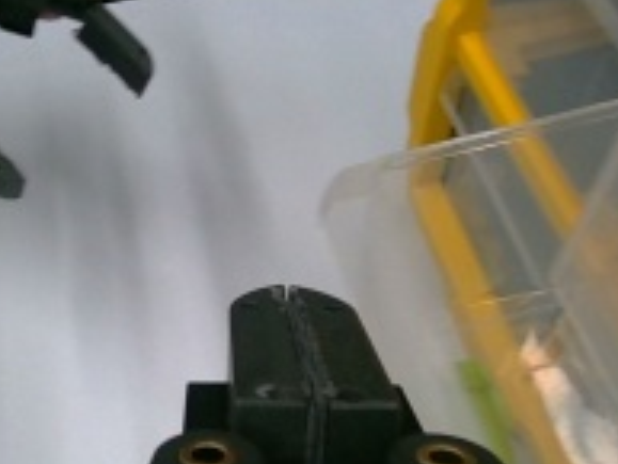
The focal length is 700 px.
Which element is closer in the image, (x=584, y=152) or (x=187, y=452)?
(x=187, y=452)

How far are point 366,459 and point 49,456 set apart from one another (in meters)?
0.276

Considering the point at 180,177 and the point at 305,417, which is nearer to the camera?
the point at 305,417

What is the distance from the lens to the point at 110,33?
0.305 metres

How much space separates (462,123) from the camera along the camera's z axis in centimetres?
32.0

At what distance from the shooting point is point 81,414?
325 millimetres

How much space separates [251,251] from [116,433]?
12.5 cm

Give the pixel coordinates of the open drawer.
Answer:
(536, 273)

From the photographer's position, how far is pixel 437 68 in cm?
32.8

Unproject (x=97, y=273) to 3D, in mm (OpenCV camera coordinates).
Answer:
(-117, 23, 374)

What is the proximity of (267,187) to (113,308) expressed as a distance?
117 millimetres

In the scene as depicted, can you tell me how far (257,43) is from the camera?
491 mm

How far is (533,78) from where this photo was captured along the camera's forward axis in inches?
11.02

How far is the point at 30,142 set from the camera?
0.428m

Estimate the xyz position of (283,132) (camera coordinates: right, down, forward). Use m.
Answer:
(-0.017, -0.061, 0.442)

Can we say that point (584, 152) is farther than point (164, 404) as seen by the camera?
No

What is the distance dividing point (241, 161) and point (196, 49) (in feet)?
0.356

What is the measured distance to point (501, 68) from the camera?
29.9 cm
